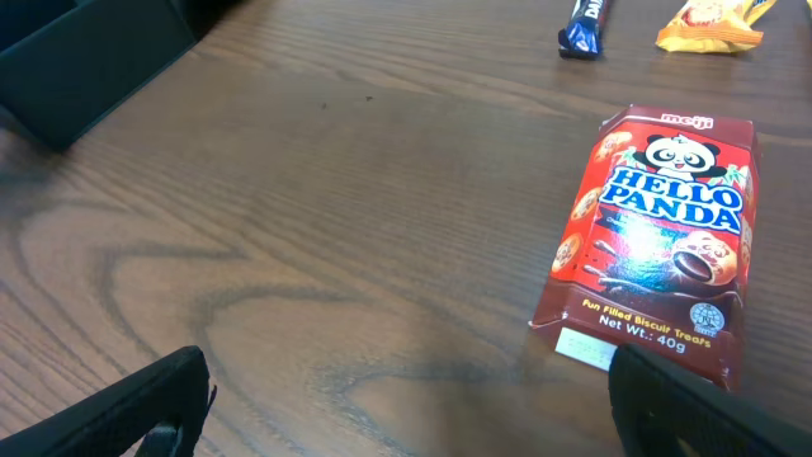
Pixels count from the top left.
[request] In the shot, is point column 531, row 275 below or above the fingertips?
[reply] above
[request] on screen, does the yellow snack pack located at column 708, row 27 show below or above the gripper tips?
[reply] above
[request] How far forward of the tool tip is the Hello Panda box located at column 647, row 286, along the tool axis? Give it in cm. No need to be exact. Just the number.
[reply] 7
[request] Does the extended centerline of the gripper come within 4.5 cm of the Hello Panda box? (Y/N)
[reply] N
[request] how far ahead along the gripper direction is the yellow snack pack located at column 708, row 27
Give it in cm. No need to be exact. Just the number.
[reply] 25
